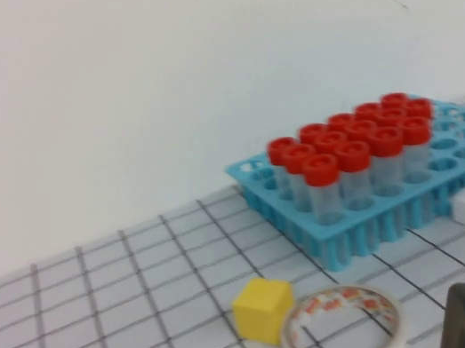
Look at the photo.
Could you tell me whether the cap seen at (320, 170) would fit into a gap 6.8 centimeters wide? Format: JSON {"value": true}
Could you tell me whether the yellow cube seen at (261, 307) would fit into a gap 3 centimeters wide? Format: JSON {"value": false}
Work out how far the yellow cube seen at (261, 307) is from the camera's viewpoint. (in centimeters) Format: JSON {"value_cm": 39.2}
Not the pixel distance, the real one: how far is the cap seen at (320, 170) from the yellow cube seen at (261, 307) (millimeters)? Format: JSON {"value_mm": 114}
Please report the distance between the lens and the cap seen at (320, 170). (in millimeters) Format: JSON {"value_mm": 423}
